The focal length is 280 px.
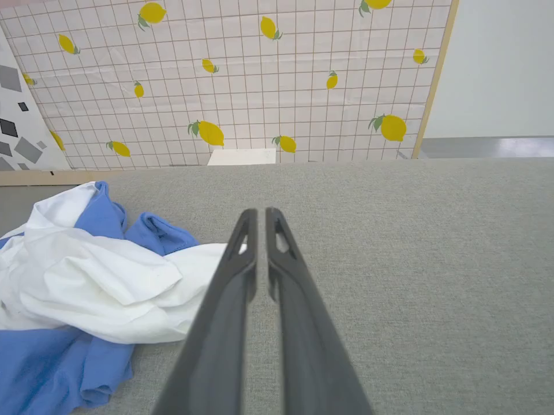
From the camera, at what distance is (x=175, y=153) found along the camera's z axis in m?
0.970

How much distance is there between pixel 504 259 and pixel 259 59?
741mm

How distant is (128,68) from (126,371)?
869mm

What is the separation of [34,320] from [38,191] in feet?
3.821

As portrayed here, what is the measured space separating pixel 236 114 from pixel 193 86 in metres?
0.155

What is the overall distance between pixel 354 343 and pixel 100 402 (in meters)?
0.186

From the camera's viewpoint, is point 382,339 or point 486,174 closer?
point 382,339

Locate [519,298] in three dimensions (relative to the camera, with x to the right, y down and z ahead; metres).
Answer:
(0.200, 0.075, 0.245)

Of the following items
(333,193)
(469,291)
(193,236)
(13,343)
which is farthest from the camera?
(333,193)

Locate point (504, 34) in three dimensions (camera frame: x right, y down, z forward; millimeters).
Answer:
(736, -560, 919)

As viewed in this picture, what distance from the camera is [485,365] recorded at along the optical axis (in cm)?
20.6

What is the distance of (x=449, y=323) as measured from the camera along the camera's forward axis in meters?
0.230

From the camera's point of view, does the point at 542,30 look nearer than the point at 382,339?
No

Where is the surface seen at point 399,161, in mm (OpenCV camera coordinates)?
(192, -74, 460)

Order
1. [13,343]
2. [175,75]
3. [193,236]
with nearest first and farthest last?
[13,343] → [193,236] → [175,75]

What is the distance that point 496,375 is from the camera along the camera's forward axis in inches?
7.95

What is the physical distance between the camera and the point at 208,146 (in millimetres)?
957

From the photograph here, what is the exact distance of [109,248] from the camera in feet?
0.731

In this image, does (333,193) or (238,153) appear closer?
(333,193)

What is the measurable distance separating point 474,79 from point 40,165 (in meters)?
1.637

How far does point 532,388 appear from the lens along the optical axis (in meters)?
0.195

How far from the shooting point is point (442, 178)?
1.305 feet

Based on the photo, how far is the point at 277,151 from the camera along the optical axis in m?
0.969
